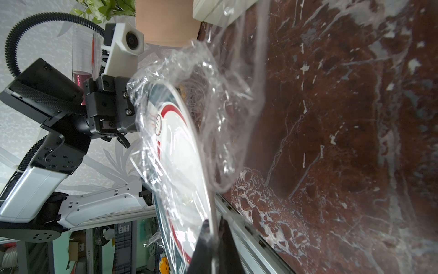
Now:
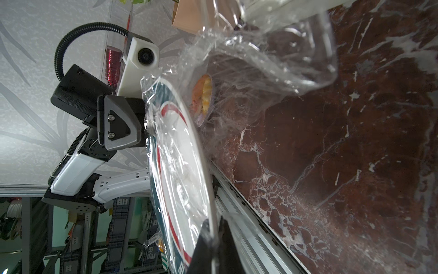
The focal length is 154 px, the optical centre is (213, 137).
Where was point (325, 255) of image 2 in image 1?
[307, 249]
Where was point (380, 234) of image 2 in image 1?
[353, 213]
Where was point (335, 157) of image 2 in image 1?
[298, 137]
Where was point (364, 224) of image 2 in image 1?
[336, 205]
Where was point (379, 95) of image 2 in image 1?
[326, 61]
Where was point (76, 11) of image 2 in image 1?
[40, 43]
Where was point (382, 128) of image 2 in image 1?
[335, 94]
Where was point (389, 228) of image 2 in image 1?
[361, 204]
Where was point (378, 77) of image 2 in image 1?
[322, 42]
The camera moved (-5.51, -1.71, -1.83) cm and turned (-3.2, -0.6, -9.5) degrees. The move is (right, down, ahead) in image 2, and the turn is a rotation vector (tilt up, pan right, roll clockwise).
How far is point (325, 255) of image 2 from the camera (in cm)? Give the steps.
Same point in image 1: (307, 249)
Lens distortion: small, but non-square pixels can throw off triangulation
Estimated depth ≈ 19.1 cm
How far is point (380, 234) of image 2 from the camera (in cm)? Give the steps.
Same point in image 1: (353, 213)
Lens distortion: small, but non-square pixels can throw off triangulation
Estimated depth ≈ 15.3 cm
